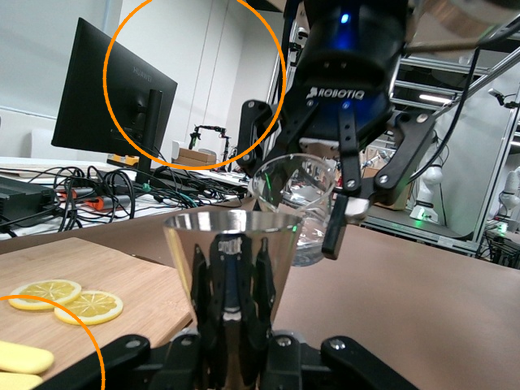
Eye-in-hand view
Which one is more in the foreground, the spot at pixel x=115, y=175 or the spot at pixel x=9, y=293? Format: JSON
{"estimate": "spot at pixel x=9, y=293"}
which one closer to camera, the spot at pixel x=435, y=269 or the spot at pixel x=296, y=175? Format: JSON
{"estimate": "spot at pixel x=296, y=175"}
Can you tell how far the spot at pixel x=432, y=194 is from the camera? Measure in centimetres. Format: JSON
{"estimate_cm": 237.2}
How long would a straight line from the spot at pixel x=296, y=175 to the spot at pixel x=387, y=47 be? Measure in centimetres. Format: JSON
{"estimate_cm": 11.7}
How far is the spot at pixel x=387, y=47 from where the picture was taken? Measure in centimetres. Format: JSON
{"estimate_cm": 22.6}
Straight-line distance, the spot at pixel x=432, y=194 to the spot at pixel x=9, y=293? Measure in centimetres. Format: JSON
{"estimate_cm": 257.9}
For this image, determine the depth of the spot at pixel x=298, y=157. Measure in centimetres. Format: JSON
{"estimate_cm": 21.2}
